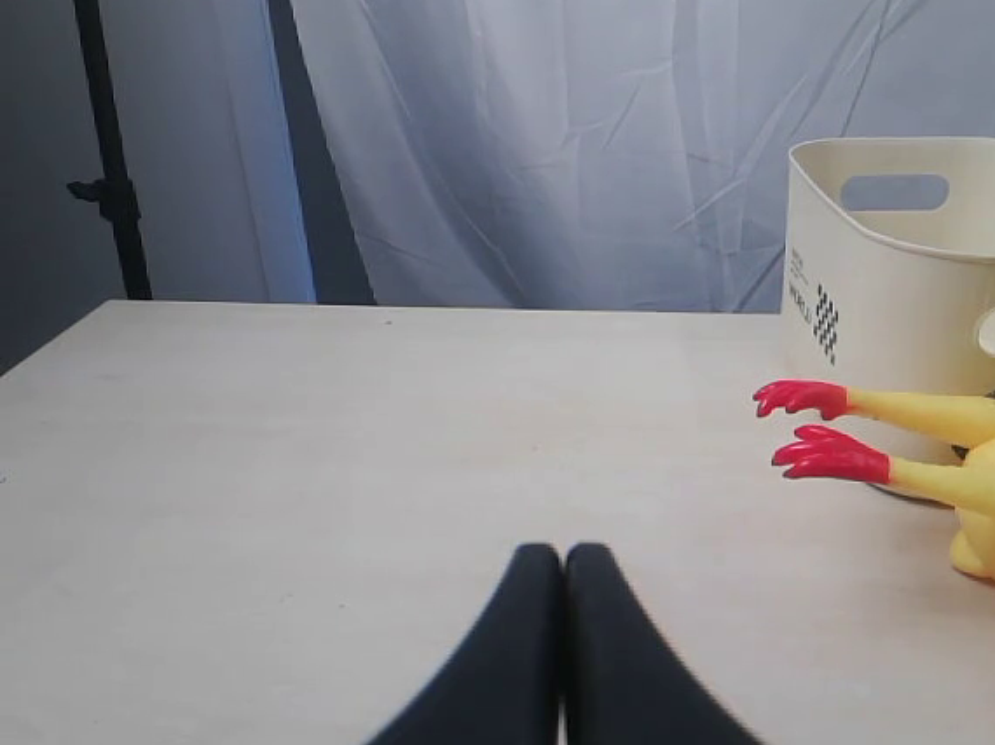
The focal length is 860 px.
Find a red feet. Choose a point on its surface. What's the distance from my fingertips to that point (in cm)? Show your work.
Where the fingertips would meet: pixel (568, 603), depth ≈ 12.0 cm
Red feet: pixel (824, 396), depth ≈ 39.1 cm
Forward = object depth - fingertip depth = 39.1 - 12.0 = 27.1 cm
Right of the fingertips ≈ 12.0 cm
Down from the fingertips ≈ -2.2 cm
Distance = sqrt(forward^2 + right^2 + down^2) = sqrt(27.1^2 + 12.0^2 + (-2.2)^2) = 29.7 cm
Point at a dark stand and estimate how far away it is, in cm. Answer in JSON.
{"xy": [114, 194], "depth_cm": 77.0}
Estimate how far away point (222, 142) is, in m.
1.019
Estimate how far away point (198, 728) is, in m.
0.340
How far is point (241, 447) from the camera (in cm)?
52.1
